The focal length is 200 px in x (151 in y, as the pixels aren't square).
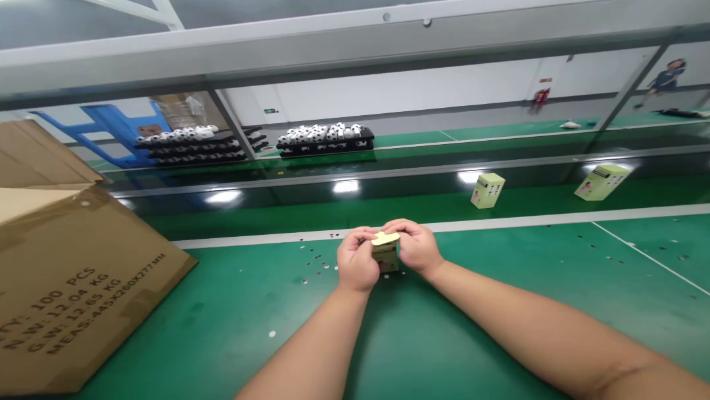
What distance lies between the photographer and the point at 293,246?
532 millimetres

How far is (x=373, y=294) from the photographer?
0.385 metres

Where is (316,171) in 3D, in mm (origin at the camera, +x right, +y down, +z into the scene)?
(-244, -241, 1319)

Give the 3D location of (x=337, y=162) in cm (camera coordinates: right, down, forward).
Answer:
(-10.5, -30.4, 126.4)

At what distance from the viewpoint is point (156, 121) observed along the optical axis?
1315 millimetres

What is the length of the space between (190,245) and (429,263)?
63.0 cm

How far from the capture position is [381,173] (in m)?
1.002

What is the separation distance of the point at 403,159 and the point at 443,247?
901 mm

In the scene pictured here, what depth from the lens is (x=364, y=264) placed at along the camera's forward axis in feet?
1.027

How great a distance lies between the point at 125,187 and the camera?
1.382 meters

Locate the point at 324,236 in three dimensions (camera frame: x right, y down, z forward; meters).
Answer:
(-0.078, 0.125, 0.545)

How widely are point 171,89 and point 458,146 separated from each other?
1.407 m

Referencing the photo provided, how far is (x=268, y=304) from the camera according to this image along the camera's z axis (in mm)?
403

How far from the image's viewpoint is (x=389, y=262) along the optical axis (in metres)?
0.391

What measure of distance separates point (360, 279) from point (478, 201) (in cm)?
45.4

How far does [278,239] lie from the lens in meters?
0.560

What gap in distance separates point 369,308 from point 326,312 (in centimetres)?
10.0

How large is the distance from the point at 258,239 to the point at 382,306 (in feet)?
1.284
